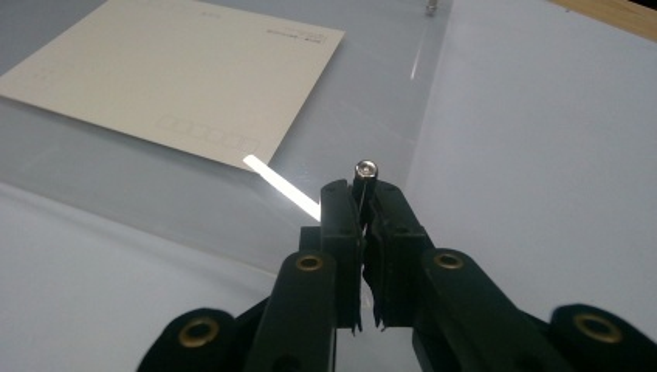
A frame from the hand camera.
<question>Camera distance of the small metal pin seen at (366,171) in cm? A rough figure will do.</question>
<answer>around 10 centimeters</answer>
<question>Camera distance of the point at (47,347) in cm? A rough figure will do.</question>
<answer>around 13 centimeters</answer>
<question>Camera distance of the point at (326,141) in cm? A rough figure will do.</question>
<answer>around 19 centimeters</answer>
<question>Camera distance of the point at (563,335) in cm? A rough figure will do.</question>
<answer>around 5 centimeters</answer>
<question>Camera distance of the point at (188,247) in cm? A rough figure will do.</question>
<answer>around 16 centimeters</answer>
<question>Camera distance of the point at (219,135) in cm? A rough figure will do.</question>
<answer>around 19 centimeters</answer>
